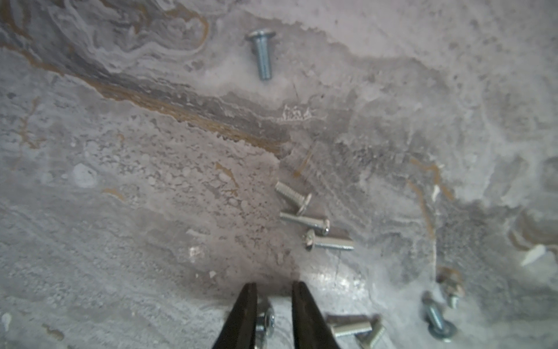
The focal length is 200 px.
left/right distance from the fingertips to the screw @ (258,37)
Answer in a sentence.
Laterally, the screw @ (258,37) lies away from the gripper tips by 0.6 cm left.
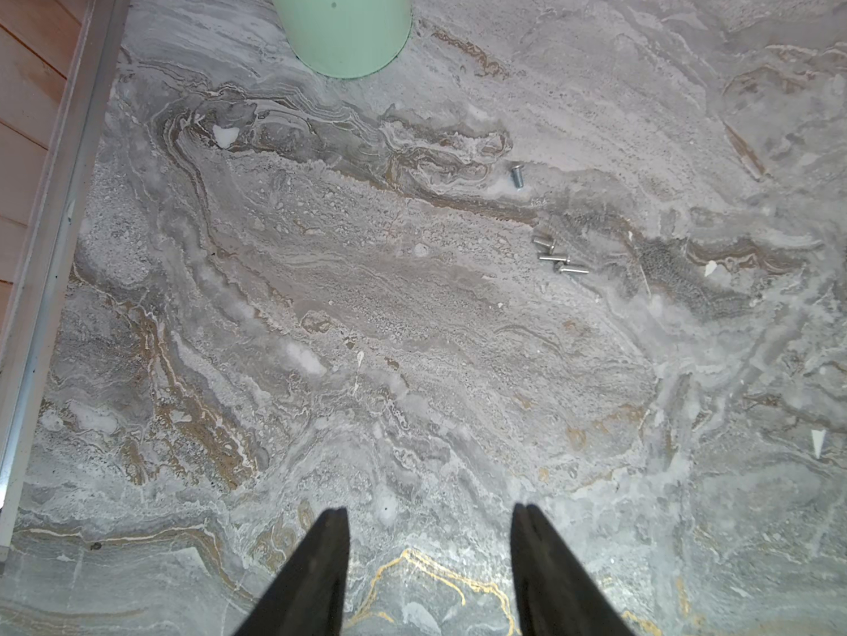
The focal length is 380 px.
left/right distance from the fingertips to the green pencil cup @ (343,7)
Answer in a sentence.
Laterally, the green pencil cup @ (343,7) lies away from the gripper tips by 5.7 cm left.
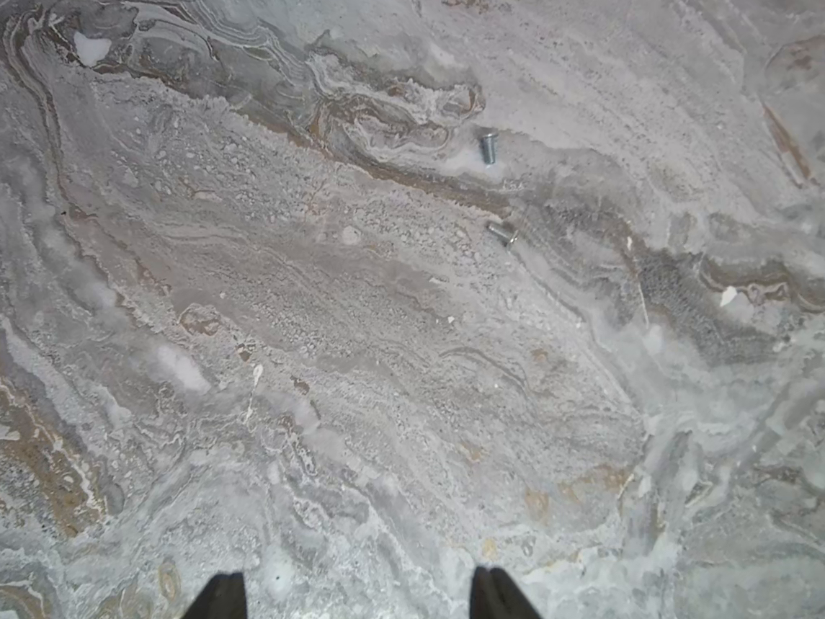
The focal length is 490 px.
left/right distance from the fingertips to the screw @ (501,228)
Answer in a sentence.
Laterally, the screw @ (501,228) lies away from the gripper tips by 7.9 cm right.
